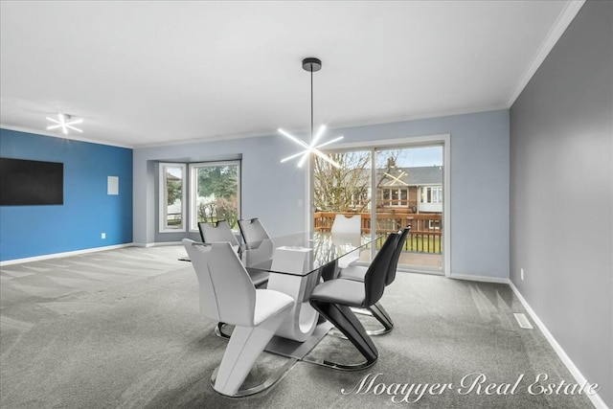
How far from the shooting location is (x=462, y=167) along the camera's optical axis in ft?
15.0

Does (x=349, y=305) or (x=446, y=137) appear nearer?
(x=349, y=305)

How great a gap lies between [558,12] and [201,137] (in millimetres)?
5871

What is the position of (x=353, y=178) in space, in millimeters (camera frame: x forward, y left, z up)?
(5441, -787, 429)

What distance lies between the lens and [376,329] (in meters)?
2.84

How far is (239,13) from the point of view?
221 centimetres

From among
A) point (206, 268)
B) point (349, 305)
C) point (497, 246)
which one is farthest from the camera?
point (497, 246)

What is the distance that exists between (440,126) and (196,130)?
13.6 feet

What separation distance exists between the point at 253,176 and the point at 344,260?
131 inches

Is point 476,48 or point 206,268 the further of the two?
point 476,48

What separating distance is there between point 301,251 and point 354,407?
0.99 m

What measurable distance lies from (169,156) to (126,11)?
5.35m

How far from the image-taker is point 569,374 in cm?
208

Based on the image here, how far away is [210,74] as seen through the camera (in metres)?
3.28

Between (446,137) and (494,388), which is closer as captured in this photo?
(494,388)

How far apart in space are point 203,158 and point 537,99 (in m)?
6.22

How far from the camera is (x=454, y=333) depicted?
272cm

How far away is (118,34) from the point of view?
2486 mm

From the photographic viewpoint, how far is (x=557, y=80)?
243cm

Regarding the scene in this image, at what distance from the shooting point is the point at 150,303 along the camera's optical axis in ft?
11.5

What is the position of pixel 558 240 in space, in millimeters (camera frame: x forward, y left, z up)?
(2361, -1818, -262)

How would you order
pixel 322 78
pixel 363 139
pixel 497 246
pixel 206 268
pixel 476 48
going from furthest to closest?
1. pixel 363 139
2. pixel 497 246
3. pixel 322 78
4. pixel 476 48
5. pixel 206 268

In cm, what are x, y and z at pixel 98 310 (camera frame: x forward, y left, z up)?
(327, 208, -106)
